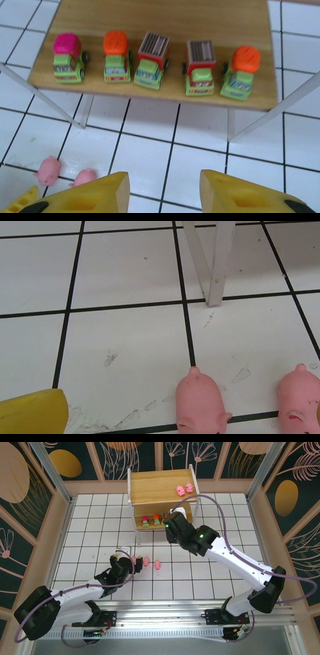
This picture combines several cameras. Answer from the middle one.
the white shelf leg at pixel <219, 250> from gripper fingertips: 11 cm
